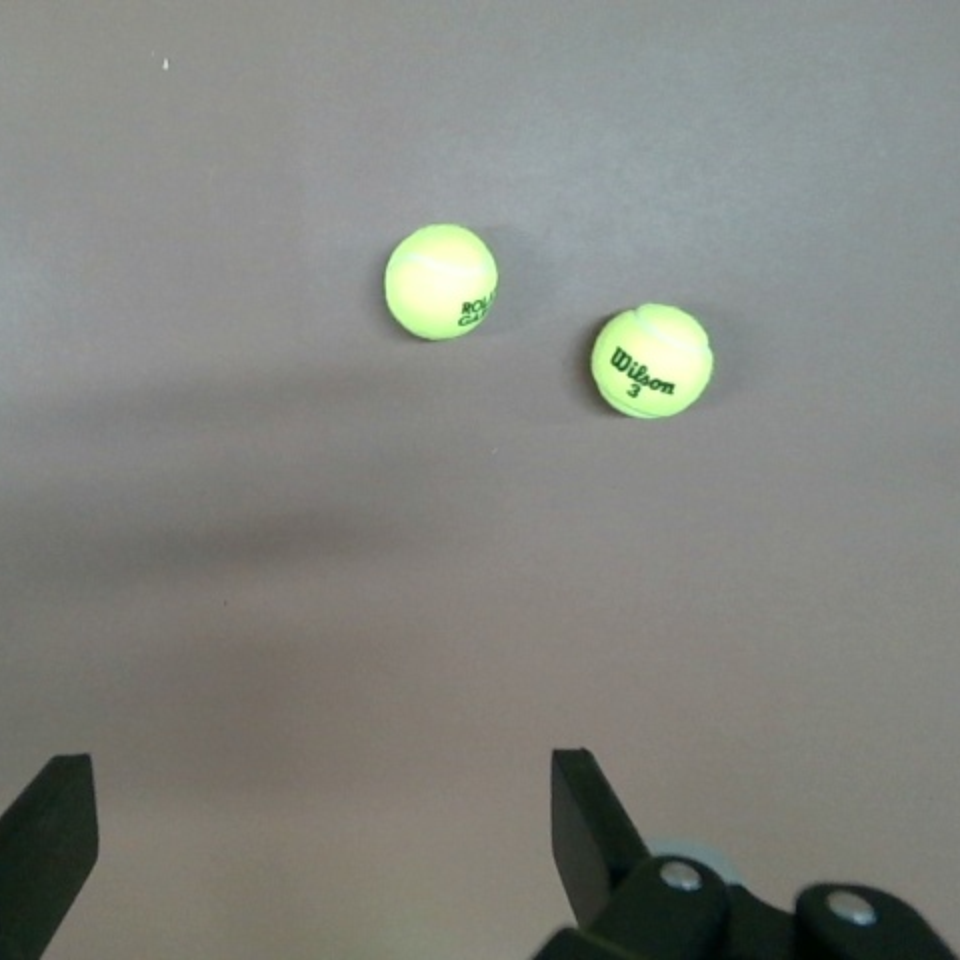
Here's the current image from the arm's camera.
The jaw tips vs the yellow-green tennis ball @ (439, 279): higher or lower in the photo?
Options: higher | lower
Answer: lower
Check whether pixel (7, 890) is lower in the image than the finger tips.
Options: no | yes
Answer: yes
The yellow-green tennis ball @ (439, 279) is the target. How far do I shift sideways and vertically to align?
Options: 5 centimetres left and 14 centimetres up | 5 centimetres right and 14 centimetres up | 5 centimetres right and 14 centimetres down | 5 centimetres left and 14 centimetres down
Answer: 5 centimetres right and 14 centimetres up
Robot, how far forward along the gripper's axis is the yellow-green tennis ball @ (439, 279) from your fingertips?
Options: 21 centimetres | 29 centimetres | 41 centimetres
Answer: 29 centimetres
